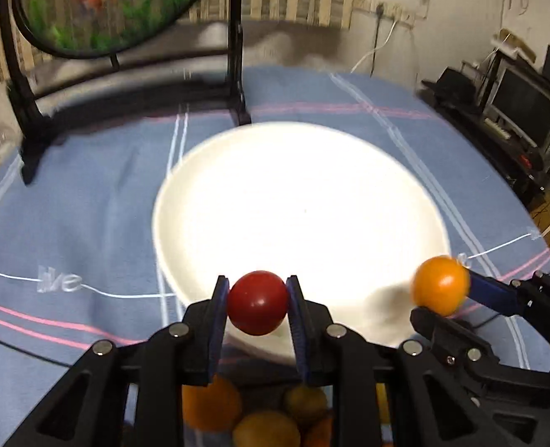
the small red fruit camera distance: 10.6 centimetres
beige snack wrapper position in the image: Not visible
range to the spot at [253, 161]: 26.2 centimetres
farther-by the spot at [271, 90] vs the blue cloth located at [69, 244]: 21.7 centimetres
